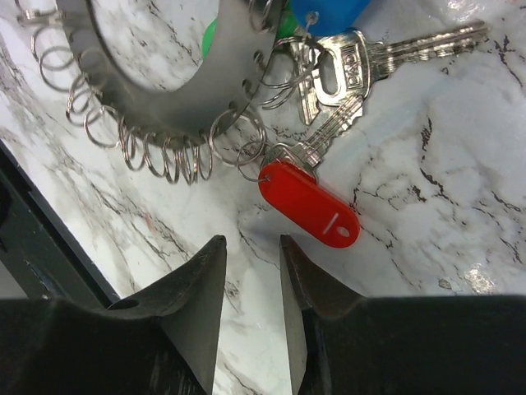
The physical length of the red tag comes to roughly 49 mm.
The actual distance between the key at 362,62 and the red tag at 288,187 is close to 54 mm.
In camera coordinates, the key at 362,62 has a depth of 109 mm.
